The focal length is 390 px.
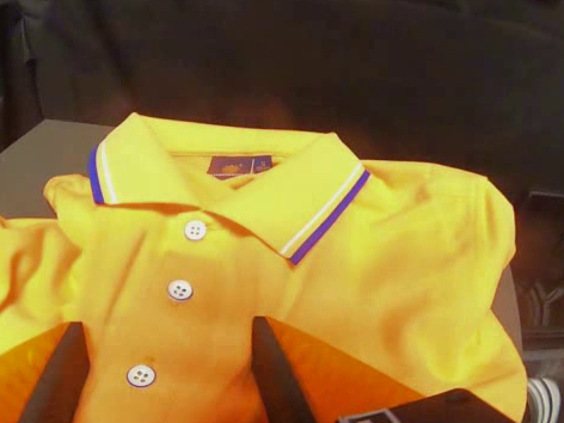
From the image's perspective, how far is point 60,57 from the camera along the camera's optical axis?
2.608ft

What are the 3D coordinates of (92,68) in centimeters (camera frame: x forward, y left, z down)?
(80.6, 44.2, -39.9)

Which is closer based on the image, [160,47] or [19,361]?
[19,361]

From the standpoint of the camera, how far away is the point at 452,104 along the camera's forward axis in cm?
71.3

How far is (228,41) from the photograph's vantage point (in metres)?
0.716

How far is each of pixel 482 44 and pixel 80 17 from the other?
2.846 ft

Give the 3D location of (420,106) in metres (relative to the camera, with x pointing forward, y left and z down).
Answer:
(0.735, -0.290, -0.227)

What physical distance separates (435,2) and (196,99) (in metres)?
0.568

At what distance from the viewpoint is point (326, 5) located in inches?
24.85

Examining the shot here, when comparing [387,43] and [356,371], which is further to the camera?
[387,43]

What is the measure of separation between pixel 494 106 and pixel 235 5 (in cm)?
56.6

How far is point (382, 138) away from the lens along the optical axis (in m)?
0.803

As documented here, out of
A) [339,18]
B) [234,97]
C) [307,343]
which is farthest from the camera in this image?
[234,97]

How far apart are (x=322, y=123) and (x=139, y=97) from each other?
1.430ft

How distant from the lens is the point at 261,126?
0.846 m

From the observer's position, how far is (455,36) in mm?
617

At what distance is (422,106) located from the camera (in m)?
0.733
